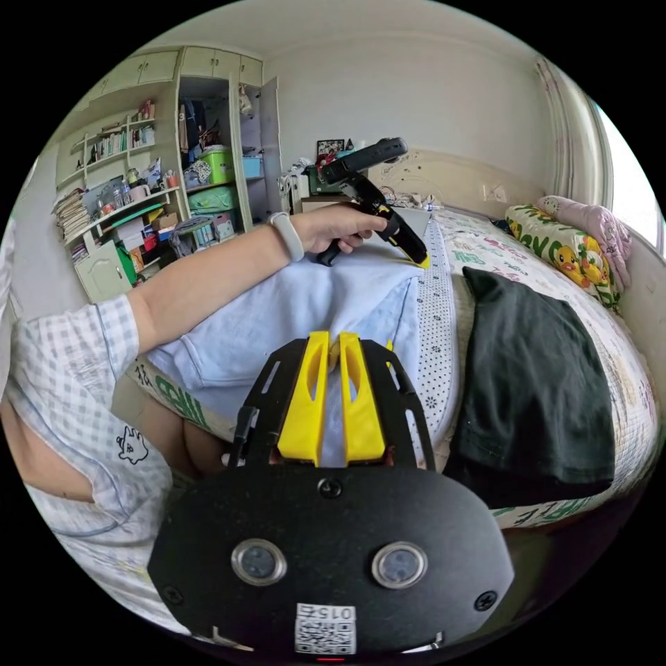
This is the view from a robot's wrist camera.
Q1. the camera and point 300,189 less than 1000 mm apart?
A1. No

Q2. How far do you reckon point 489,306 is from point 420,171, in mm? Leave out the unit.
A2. 2595

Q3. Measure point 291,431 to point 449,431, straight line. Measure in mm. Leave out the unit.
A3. 186

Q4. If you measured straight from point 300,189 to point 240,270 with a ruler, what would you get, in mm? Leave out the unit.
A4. 2509

